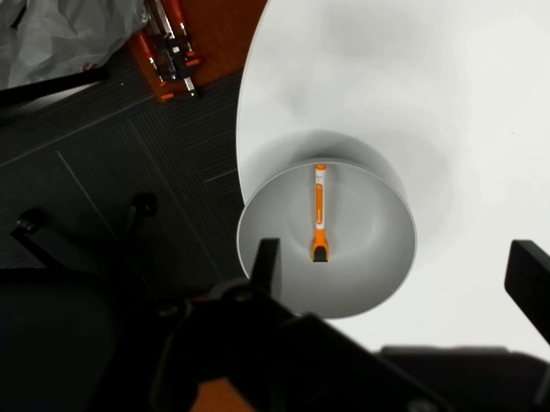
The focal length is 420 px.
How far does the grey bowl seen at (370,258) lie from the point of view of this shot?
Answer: about 45.4 centimeters
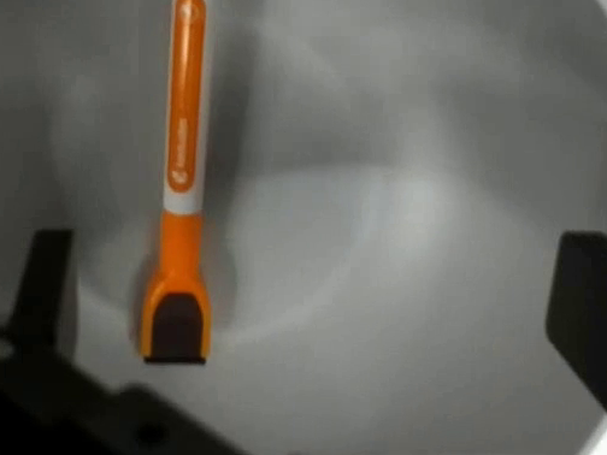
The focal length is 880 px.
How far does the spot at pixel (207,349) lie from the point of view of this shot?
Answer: about 24.1 centimeters
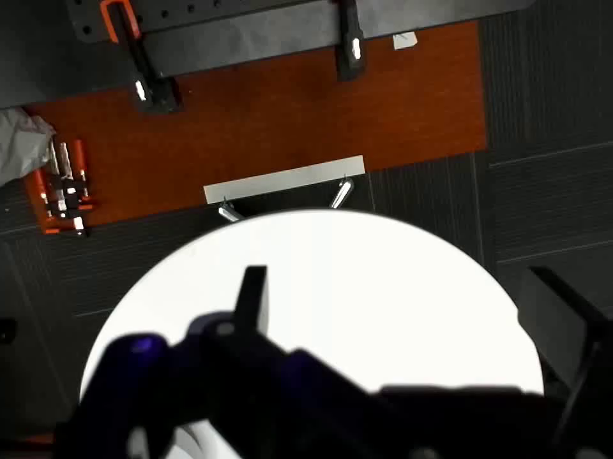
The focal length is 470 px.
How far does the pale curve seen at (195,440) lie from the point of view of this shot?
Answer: about 60.4 centimeters
